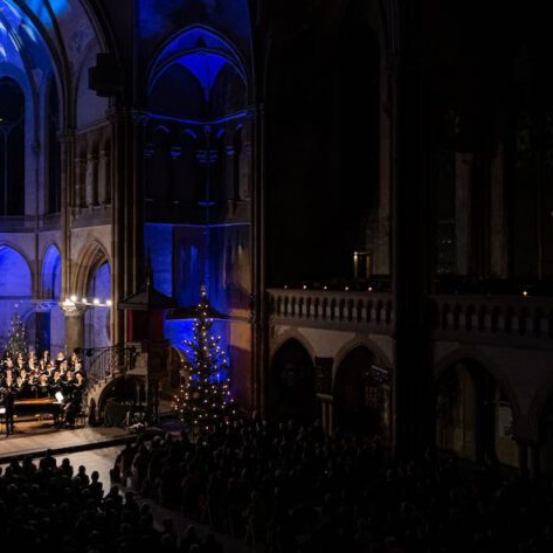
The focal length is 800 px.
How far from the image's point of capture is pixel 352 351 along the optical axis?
75.0 feet

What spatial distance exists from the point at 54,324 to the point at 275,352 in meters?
13.1

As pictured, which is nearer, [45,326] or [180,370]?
[180,370]

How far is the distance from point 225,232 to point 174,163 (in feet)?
10.8

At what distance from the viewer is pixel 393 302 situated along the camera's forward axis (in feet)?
68.1

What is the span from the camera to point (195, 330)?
992 inches

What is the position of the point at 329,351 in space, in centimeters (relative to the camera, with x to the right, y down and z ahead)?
(157, 224, 2370)

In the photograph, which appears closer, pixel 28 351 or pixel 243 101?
pixel 243 101

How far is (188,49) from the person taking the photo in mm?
28927

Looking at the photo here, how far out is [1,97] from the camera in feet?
120

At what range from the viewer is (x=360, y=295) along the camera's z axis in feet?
73.0

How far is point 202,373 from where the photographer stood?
77.2 feet

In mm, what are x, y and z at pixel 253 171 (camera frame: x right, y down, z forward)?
(-782, -3541, 26964)

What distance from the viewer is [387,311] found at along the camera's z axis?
21335mm

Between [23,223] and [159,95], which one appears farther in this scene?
[23,223]

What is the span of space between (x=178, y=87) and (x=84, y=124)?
4.02 metres

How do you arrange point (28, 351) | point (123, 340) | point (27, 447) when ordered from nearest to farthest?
point (27, 447), point (123, 340), point (28, 351)

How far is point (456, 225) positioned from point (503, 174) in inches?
87.3

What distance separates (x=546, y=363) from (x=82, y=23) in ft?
70.9

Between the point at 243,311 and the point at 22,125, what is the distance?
15.8m

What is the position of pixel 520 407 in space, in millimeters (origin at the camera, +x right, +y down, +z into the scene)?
(5597, 3000, 17958)

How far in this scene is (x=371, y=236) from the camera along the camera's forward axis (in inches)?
1067

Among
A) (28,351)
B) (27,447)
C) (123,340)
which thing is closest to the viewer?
(27,447)
